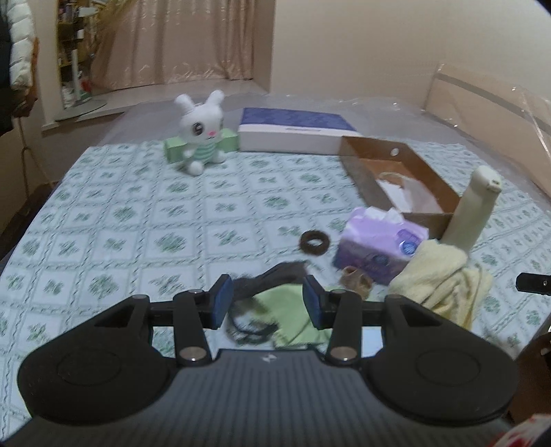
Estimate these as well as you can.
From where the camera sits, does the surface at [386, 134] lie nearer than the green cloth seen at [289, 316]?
no
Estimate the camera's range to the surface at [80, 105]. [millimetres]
1270 mm
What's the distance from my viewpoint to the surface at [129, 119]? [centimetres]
91.2 cm
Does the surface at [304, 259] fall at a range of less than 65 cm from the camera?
yes
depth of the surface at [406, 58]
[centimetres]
131.9 cm
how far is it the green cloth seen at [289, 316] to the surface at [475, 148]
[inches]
56.8 in
